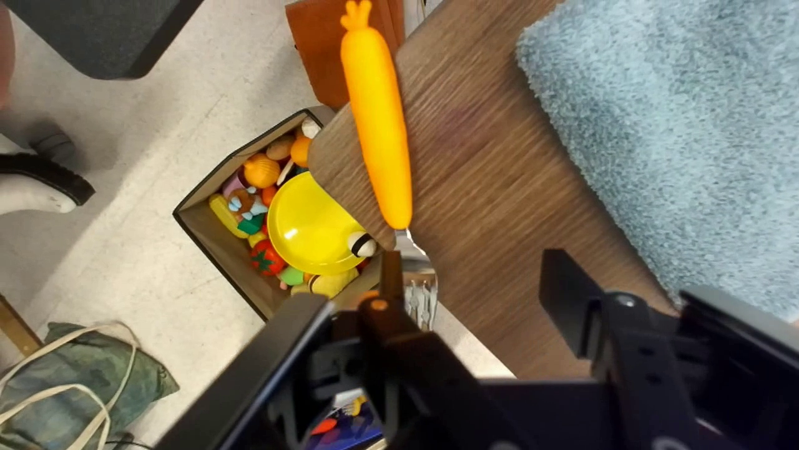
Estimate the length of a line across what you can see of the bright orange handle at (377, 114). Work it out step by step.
Real span ≈ 2.1 cm
Endpoints: (354, 119), (402, 109)
Apparent span = √((402 - 354)² + (119 - 109)²) = 49 px
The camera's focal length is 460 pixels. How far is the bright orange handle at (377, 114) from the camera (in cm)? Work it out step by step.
Distance from the camera = focal length × real span / apparent span = 460 × 2.1 / 49 = 19.7 cm
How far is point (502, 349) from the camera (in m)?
0.245
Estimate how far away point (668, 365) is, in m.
0.093
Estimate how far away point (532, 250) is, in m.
0.227
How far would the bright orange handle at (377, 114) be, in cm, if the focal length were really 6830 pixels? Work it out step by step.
Distance from the camera = focal length × real span / apparent span = 6830 × 2.1 / 49 = 292.7 cm
